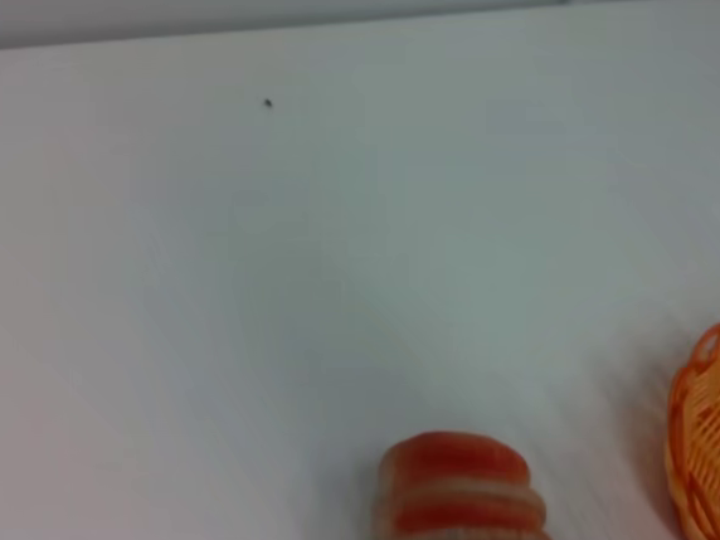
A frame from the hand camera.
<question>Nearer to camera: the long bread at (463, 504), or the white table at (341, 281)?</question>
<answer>That would be the long bread.</answer>
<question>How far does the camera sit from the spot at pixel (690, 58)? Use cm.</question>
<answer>58.3 cm.</answer>
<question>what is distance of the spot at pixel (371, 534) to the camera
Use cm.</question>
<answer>Estimated at 27.2 cm.</answer>
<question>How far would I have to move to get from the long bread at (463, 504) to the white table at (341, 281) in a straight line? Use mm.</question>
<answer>Straight line: 123 mm.</answer>
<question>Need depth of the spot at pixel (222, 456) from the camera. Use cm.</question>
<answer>Looks like 27.1 cm.</answer>
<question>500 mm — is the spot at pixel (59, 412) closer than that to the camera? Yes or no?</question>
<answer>Yes</answer>
